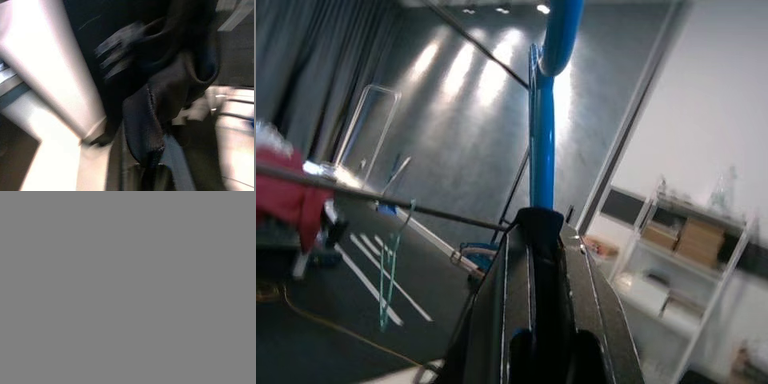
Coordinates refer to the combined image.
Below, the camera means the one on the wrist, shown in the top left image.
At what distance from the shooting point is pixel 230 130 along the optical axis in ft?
2.774

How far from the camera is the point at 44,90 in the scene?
0.902 m

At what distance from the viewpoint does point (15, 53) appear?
0.844 m

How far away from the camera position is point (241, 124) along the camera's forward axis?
2.749 ft

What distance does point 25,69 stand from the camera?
2.820ft

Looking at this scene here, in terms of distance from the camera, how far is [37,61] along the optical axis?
0.881 metres

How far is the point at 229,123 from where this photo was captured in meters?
0.856

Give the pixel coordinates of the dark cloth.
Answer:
(158, 103)
